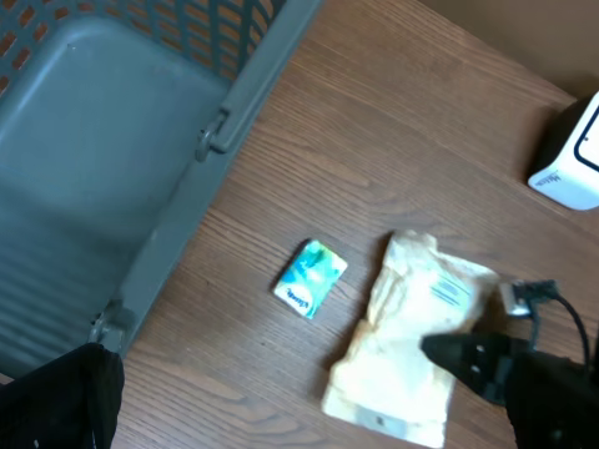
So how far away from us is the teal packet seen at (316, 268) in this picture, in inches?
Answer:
roughly 17.2 inches
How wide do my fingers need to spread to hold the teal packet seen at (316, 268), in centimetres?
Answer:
roughly 4.9 centimetres
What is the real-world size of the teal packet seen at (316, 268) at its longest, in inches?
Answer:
roughly 2.8 inches
